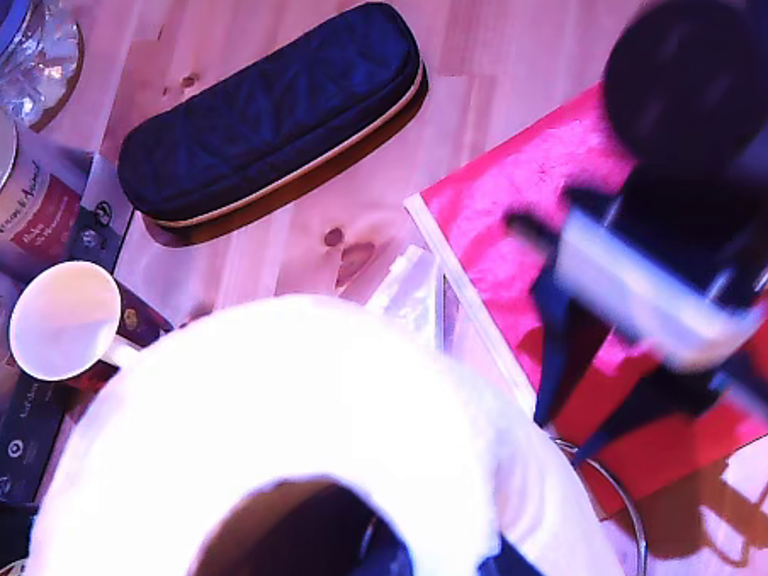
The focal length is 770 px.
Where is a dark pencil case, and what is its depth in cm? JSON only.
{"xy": [269, 124], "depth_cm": 54.0}
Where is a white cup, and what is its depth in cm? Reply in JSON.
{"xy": [68, 318], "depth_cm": 50.7}
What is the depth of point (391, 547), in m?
0.121
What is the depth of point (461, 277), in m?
0.519
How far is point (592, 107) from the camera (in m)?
0.528
